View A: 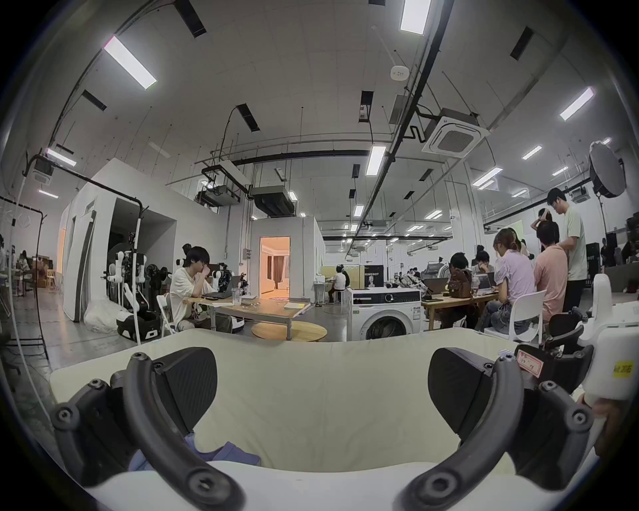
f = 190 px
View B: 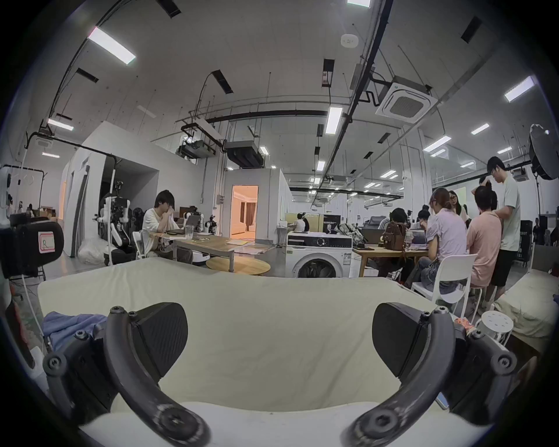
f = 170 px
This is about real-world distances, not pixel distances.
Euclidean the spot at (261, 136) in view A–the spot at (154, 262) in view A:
4.82 m
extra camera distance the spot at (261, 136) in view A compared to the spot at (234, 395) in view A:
4.55 m
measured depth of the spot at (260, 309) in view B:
0.65 m
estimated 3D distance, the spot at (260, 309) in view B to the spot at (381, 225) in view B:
1.95 m
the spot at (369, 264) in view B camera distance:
2.04 m
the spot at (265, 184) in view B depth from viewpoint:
6.37 m
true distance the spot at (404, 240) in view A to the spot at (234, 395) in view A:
8.92 m
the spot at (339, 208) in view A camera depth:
9.07 m
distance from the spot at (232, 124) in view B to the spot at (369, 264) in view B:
6.91 m
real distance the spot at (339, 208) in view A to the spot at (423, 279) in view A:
7.78 m
